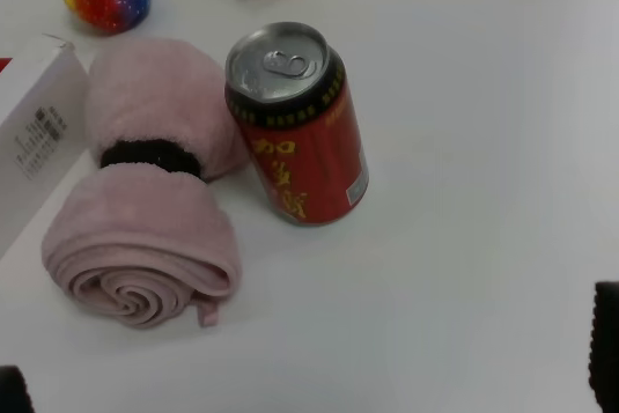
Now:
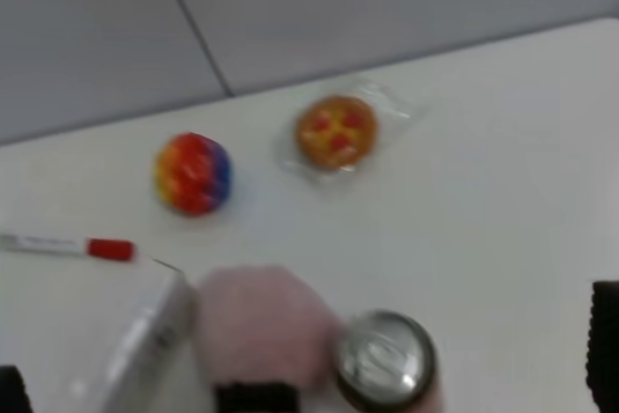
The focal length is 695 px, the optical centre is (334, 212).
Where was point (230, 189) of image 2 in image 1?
[148, 7]
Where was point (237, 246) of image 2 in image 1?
hidden
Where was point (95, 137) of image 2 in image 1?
out of view
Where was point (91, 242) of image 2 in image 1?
out of view
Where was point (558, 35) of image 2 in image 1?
out of view
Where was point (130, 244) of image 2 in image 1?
hidden
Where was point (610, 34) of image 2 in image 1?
out of view
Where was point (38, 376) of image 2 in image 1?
out of view
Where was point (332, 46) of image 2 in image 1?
out of view
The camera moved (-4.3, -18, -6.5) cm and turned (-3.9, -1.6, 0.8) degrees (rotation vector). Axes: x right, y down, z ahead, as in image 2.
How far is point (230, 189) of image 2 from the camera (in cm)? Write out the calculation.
Same point in image 1: (148, 7)
Lens distortion: small
Without the rotation = (148, 7) rotated by (3.9, 1.6, -0.8) degrees = (161, -41)
Parallax in y = -41 - 189 = -230 px
Pixels from centre = -41 - 212 = -253 px
Depth = (focal length * move down - pixels from centre * move ahead) / parallax = (695 * (-18) - (-253) * (-6.5)) / (-230) = (-12510 - 1644.5) / (-230) = -14154.5 / (-230) = 61.5 cm
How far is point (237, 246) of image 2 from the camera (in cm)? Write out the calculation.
Same point in image 1: hidden, so can't triangulate
Depth by eye: about 58.8 cm
